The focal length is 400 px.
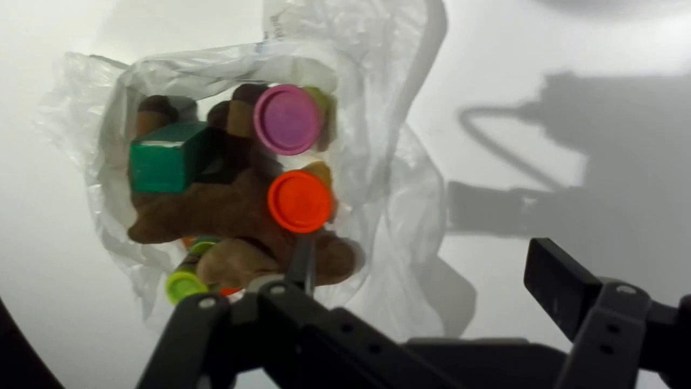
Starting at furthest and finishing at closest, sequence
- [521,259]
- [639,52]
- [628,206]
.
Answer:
[521,259] → [628,206] → [639,52]

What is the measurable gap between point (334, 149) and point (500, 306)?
0.677 feet

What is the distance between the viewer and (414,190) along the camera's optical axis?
1.052ft

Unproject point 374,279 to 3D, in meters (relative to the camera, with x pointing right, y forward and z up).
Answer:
(0.024, 0.345, -0.072)

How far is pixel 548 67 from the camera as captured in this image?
0.278 m

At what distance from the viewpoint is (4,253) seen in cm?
52.4

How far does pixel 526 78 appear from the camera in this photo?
28.5 centimetres

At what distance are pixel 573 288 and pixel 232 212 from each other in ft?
0.780

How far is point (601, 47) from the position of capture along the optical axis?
0.872ft

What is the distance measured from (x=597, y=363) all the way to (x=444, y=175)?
0.824ft

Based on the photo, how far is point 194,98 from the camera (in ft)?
1.166

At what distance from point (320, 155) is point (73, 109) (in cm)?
26.5

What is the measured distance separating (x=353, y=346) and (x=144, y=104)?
31.3 centimetres

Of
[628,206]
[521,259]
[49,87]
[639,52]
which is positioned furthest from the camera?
[49,87]

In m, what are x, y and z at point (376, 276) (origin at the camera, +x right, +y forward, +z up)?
(0.025, 0.344, -0.069)

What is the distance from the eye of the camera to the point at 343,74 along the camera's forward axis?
0.298 metres

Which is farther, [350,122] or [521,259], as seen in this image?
[521,259]

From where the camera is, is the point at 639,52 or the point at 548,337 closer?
the point at 639,52

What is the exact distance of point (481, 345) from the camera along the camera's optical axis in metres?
0.096

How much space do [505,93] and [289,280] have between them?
0.782 ft

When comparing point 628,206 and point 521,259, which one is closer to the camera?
point 628,206

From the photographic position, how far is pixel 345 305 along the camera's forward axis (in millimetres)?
361

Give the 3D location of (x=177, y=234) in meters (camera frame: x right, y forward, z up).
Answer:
(-0.133, 0.310, -0.029)
